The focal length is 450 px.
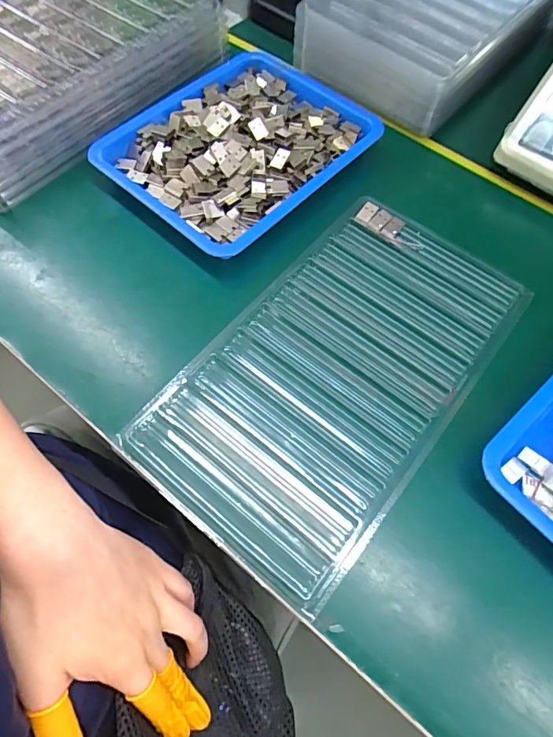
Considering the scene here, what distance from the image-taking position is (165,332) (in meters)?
0.383

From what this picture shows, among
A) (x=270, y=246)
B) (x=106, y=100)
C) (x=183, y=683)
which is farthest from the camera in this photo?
(x=106, y=100)

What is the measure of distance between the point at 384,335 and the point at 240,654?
255mm

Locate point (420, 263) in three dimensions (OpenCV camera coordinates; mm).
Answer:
(117, -86, 368)

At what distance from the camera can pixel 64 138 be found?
1.290 ft

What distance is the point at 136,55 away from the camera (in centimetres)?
41.7

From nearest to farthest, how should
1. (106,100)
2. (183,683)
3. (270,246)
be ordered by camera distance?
(183,683)
(270,246)
(106,100)

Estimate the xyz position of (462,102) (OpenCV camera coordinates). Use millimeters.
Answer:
(178, -255, 432)

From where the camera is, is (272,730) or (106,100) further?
(106,100)

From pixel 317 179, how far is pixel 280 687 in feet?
1.294

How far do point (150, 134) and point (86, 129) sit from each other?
0.188ft

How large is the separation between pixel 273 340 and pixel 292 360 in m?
0.020

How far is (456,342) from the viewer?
335 mm

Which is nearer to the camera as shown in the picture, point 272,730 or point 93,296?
point 272,730

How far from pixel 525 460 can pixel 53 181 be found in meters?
0.439

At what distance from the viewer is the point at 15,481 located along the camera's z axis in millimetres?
236

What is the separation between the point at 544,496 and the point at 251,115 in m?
0.377

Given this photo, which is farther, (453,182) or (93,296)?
(453,182)

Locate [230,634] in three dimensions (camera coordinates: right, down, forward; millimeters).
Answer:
(-33, 190, 322)

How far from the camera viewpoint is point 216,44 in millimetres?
458

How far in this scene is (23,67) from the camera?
37.8 centimetres

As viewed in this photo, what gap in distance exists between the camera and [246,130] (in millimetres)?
398

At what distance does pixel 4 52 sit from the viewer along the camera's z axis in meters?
0.392
